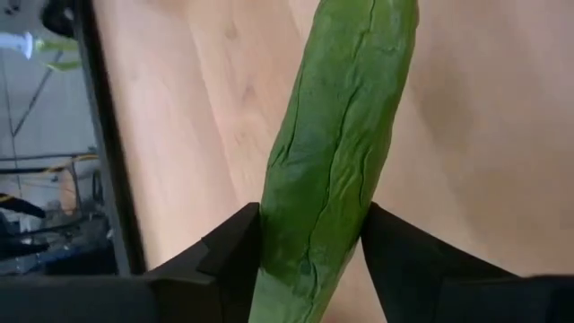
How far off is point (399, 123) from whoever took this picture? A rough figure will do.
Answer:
The camera is 148 mm from point (399, 123).
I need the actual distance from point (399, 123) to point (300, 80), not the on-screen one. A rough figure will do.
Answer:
Best guess: 78 mm.
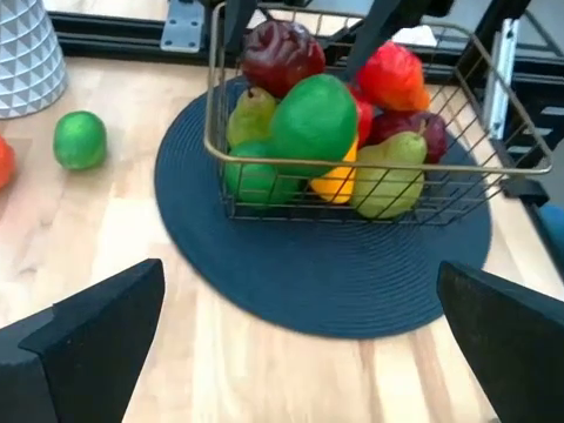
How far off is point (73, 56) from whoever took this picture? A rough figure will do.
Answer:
The camera is 495 mm from point (73, 56).
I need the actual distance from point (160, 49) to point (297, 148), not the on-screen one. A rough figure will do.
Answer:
Best guess: 319 mm.
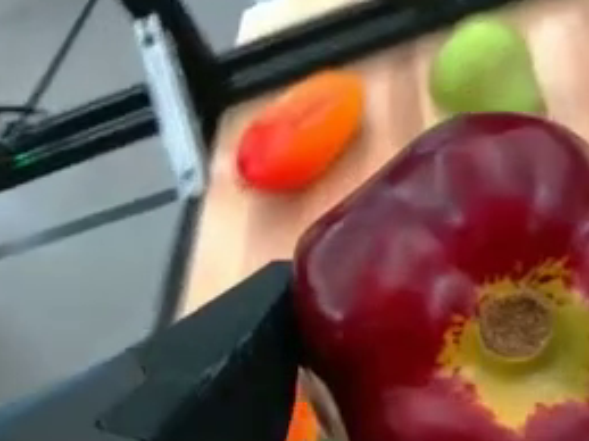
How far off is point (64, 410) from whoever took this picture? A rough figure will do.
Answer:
The camera is 68 mm from point (64, 410).
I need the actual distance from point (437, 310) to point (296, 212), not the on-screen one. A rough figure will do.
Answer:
Best guess: 446 mm.
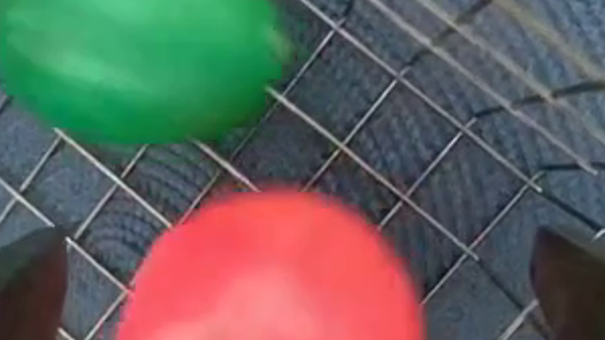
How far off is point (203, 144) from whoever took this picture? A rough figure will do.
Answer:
The camera is 216 mm from point (203, 144).
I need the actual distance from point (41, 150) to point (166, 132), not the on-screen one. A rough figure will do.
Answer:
Best guess: 88 mm.
